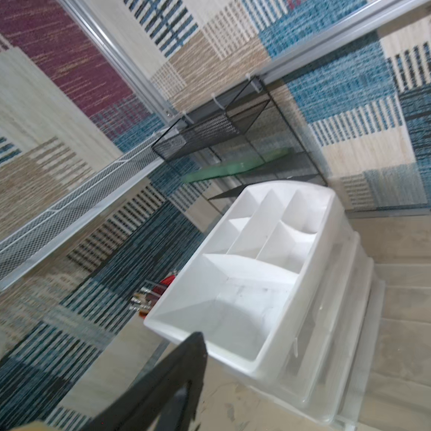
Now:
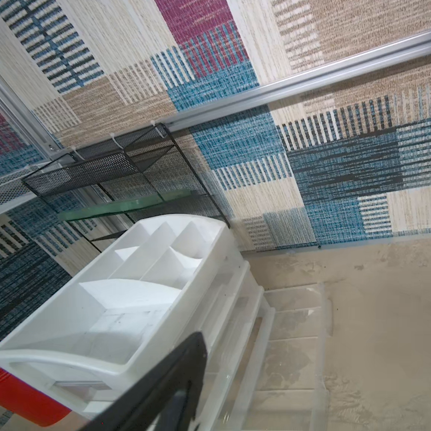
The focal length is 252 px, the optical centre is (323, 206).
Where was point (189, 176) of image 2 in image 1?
[285, 132]
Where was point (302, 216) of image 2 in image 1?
[412, 173]
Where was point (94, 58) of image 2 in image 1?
[188, 10]
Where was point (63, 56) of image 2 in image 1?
[162, 15]
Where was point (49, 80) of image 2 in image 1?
[156, 45]
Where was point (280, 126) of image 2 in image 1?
[392, 59]
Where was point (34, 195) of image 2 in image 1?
[162, 160]
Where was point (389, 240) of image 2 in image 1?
out of view
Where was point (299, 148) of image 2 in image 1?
[416, 87]
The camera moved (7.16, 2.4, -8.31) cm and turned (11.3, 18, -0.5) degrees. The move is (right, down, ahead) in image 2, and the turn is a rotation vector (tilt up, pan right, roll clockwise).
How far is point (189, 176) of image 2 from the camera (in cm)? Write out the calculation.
Match in image 1: (285, 132)
Lens distortion: small, but non-square pixels can throw off triangulation
Estimated depth ≈ 67.2 cm
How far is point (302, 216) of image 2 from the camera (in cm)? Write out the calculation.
Match in image 1: (412, 173)
Lens distortion: small
With the camera's turn undone = (412, 173) rotated by (-11.3, -18, 0.5) degrees = (329, 224)
Disparity in x = 329 - 302 = 27 px
Pixels from centre = 329 - 323 = 6 px
Depth = (focal length × move right - pixels from centre × move ahead) / disparity = (252 × 7.16 - 6 × (-8.31)) / 27 = (1804.32 - (-49.86)) / 27 = 1854.18 / 27 = 68.7 cm
